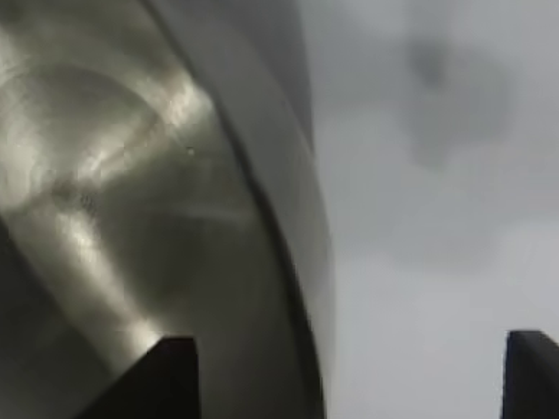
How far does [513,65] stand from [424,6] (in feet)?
0.07

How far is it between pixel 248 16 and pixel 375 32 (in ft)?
0.09

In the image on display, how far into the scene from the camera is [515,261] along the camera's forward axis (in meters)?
0.15

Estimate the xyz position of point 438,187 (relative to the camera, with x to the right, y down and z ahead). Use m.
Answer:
(0.033, -0.004, 0.151)

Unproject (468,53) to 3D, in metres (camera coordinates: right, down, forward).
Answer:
(0.037, -0.031, 0.143)

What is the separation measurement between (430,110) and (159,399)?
0.08 meters

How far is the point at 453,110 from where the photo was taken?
146 mm

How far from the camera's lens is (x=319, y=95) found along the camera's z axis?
15.5cm

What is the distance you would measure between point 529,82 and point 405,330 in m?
0.06

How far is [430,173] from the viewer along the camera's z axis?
0.496 feet

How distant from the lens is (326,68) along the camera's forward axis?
153mm

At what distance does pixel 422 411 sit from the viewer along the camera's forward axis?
16.6 cm

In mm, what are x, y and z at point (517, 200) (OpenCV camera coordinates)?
(48, -2, 146)

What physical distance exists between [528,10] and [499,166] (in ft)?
0.10

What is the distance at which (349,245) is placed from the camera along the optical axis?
161mm

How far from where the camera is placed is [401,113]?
150 mm

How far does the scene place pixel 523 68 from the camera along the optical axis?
0.459 ft

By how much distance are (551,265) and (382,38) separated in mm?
58
